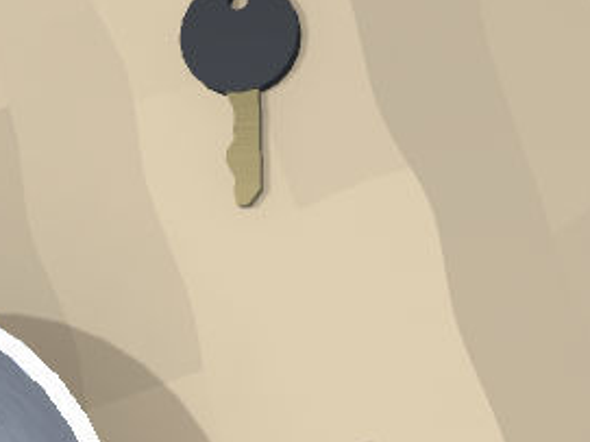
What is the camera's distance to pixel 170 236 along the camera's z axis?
0.29m

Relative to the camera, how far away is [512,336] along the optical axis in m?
0.27

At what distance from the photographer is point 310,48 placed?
288 mm

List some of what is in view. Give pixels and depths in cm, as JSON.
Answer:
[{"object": "key", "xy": [242, 62], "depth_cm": 28.7}]

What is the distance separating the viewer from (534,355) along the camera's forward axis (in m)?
0.26
